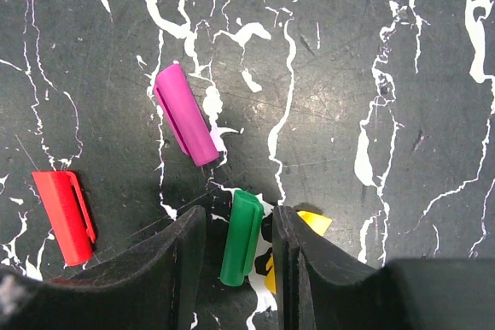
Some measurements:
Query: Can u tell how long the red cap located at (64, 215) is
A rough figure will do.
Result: 4 centimetres
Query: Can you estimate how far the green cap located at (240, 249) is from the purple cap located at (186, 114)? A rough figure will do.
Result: 6 centimetres
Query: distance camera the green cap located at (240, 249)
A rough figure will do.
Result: 15 centimetres
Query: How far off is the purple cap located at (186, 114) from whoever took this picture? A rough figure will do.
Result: 14 centimetres
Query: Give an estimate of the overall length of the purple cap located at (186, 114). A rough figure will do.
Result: 4 centimetres
